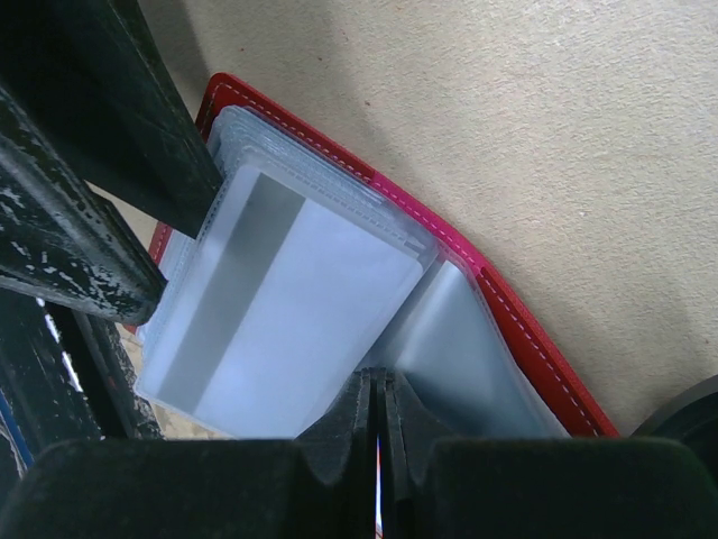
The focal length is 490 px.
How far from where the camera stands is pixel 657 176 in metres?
0.112

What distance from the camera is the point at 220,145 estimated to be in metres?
0.140

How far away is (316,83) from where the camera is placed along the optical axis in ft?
0.477

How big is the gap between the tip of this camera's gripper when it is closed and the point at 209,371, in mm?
54

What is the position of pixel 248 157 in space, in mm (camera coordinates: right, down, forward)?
(-29, -29, 129)

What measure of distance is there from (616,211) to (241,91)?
0.372 ft

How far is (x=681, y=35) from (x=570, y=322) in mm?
73

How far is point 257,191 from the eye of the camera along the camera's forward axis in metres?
0.130

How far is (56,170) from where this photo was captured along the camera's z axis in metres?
0.088

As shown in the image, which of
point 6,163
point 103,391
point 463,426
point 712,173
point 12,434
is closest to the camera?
point 6,163

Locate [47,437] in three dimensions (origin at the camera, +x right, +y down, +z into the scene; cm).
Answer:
(-15.3, 8.3, 24.6)

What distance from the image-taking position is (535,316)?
5.22 inches

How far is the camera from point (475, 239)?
13.5cm

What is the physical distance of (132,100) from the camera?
117 millimetres

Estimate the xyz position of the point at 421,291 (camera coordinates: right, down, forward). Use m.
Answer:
(0.017, 0.006, 0.135)

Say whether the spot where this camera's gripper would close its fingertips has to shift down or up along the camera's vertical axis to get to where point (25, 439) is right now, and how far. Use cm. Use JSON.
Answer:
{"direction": "down", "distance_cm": 4.8}

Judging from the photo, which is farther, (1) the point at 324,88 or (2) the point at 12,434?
(2) the point at 12,434

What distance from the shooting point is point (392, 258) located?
0.428 feet

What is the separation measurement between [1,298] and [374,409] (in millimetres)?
213

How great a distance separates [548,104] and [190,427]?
0.181m

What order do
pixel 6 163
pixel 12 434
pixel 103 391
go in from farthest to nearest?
pixel 12 434
pixel 103 391
pixel 6 163

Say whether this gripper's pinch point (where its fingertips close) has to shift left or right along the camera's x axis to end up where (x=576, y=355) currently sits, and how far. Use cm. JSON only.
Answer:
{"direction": "right", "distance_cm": 5.4}

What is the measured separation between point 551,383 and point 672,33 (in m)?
0.089

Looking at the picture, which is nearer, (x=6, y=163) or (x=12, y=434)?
(x=6, y=163)

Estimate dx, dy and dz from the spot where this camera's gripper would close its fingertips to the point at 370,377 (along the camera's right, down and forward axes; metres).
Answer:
(-0.002, -0.008, -0.012)

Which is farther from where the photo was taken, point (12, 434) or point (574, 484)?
point (12, 434)

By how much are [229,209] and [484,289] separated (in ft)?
0.239
